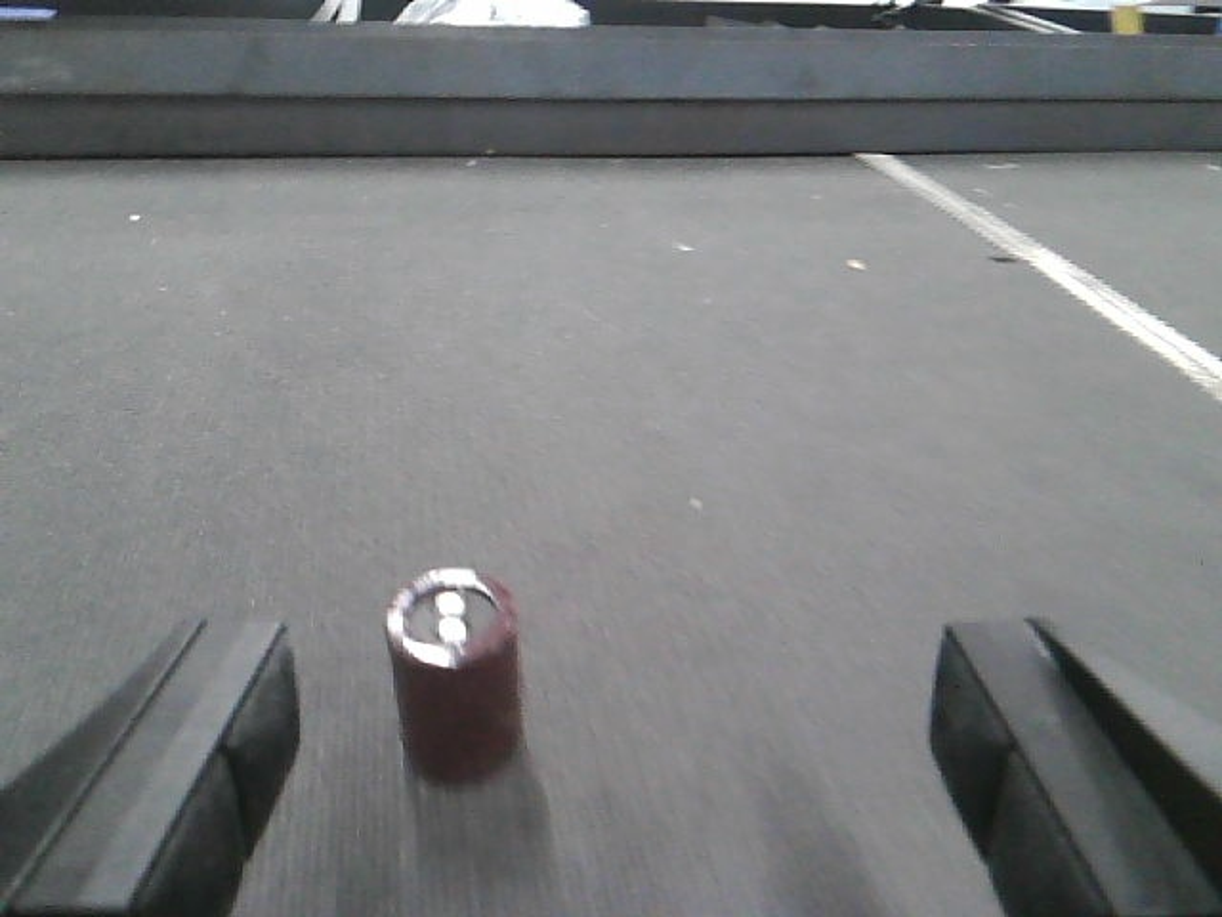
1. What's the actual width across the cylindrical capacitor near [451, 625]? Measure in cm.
2.7 centimetres
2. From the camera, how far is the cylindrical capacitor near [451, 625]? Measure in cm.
20.4 centimetres
